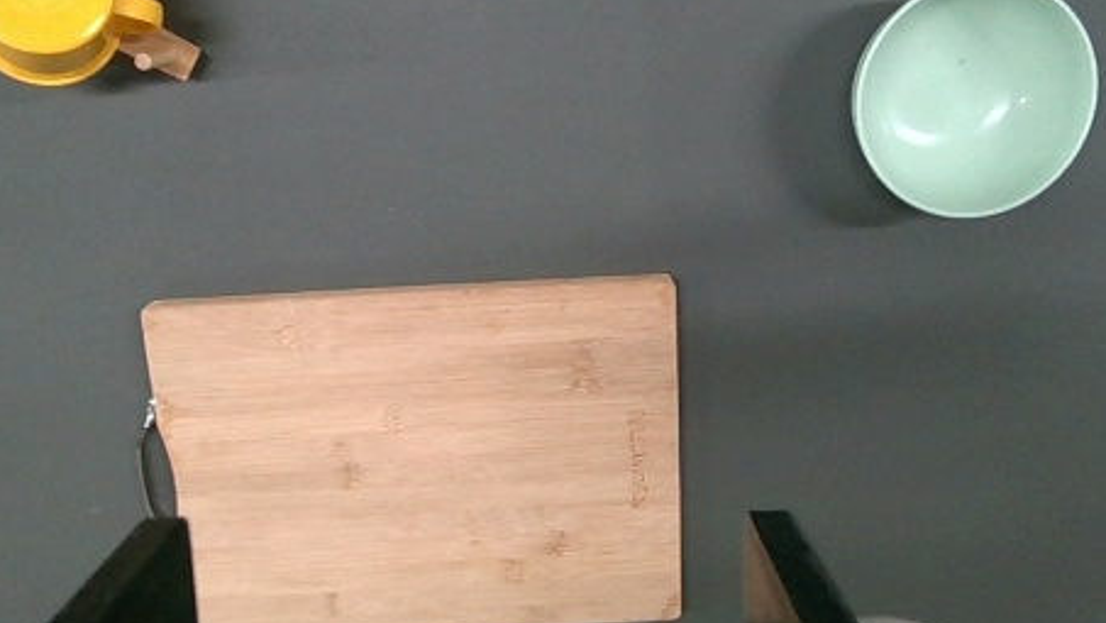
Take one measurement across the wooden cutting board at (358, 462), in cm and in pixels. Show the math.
True size ~ 32.4 cm
Endpoints: (174, 472), (676, 447)
Size in pixels = sqrt((676 - 174)**2 + (472 - 447)**2) = 503 px
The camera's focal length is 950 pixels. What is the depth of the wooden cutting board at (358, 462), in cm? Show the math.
Distance = focal length * true size / size in pixels = 950 * 32.4 / 503 = 61.2 cm
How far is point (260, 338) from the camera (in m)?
0.588
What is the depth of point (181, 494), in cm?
61.2
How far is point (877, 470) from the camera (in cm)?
62.5
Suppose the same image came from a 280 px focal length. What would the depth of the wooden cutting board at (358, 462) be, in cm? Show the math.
Distance = focal length * true size / size in pixels = 280 * 32.4 / 503 = 18.0 cm
